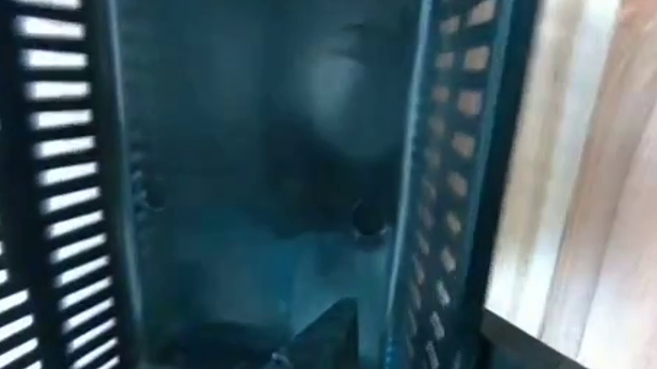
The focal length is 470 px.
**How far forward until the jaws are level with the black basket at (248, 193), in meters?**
0.029m

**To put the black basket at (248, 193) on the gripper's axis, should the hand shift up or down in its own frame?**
up

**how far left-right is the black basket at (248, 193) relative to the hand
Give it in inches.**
1.7in left

